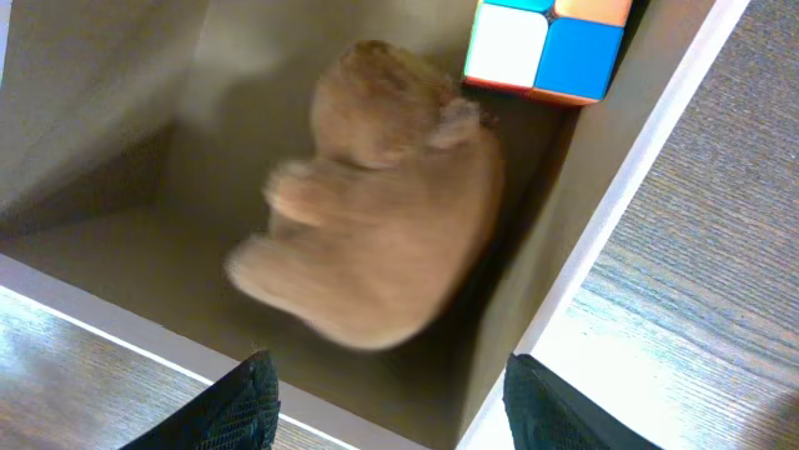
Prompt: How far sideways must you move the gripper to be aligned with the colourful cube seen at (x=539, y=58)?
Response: Looks like 5.0 cm right.

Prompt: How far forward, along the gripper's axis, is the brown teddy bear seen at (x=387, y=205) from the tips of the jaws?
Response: About 5.4 cm.

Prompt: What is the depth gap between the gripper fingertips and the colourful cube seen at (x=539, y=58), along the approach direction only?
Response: Approx. 8.2 cm.

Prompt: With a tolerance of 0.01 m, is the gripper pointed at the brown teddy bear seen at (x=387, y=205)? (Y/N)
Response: N

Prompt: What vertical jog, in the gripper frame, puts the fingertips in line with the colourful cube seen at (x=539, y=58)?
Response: It's 6.5 cm up in the gripper's frame.

